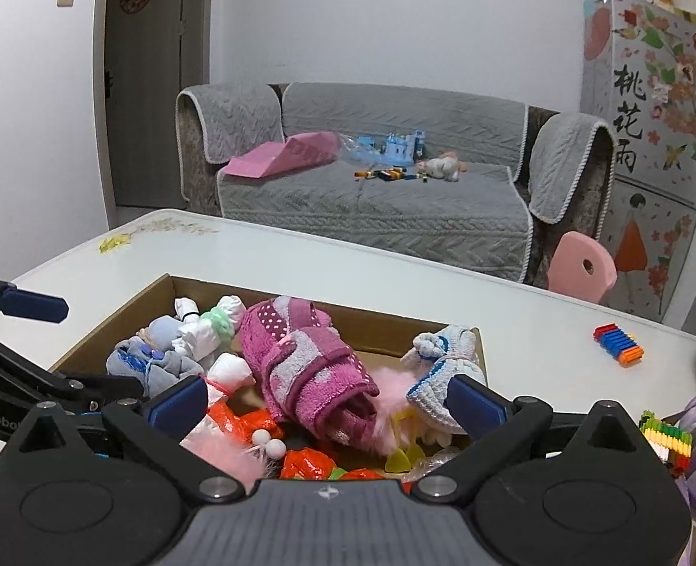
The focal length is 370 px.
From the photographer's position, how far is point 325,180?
129.7cm

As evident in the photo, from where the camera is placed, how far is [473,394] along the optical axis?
4.36 inches

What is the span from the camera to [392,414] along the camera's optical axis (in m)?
0.224

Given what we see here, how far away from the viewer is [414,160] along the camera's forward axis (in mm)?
1502

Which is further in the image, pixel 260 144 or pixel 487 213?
pixel 260 144

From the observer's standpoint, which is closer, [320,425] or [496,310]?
[320,425]

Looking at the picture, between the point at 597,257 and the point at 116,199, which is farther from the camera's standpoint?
the point at 116,199

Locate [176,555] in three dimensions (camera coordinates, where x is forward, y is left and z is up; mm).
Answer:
(36, 23, -37)

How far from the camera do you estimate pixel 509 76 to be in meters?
1.403

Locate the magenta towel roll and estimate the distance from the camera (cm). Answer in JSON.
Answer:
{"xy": [310, 367], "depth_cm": 22.2}

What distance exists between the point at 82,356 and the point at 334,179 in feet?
3.739

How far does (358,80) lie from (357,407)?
1.806 m

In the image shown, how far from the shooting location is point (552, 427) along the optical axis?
82mm

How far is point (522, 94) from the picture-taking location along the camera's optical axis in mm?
1417

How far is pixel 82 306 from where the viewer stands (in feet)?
1.287

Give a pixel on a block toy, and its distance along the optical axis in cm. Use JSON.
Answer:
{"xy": [618, 344], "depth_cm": 36.3}

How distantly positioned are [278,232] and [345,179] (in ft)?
2.414

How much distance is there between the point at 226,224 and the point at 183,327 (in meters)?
0.401

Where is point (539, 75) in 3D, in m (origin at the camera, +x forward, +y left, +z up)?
(1.347, -0.883, 0.950)
